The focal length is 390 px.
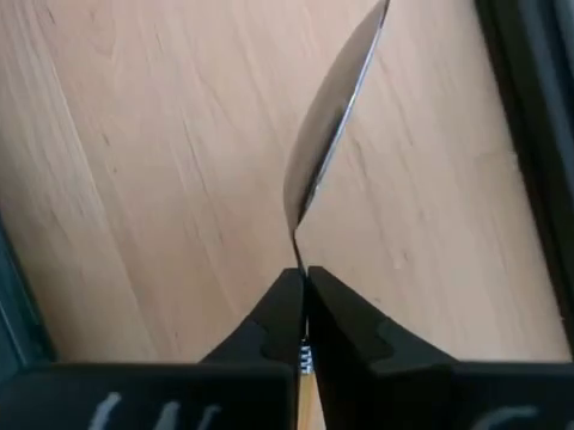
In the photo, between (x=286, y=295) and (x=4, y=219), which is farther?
(x=4, y=219)

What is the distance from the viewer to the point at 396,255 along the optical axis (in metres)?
0.14

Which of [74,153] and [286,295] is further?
[74,153]

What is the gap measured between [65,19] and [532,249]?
18.0 cm

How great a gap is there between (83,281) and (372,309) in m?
0.09

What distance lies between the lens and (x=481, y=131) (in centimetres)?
14.3

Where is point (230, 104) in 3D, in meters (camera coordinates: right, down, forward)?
(-0.019, -0.037, 0.128)

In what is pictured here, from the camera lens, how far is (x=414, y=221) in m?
0.14

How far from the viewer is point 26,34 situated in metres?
0.12

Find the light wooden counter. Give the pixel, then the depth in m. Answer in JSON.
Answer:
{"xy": [176, 179], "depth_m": 0.126}

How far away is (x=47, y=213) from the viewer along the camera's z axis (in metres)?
0.12

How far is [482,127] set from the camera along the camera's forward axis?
143mm

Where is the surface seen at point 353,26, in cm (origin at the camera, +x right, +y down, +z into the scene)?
(2.3, -6.5, 13.5)

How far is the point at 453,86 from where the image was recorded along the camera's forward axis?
141 mm

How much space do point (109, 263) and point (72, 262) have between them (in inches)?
0.47

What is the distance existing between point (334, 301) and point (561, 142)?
11.2cm

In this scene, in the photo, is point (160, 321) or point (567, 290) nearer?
point (160, 321)

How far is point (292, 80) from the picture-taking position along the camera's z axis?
0.13 m
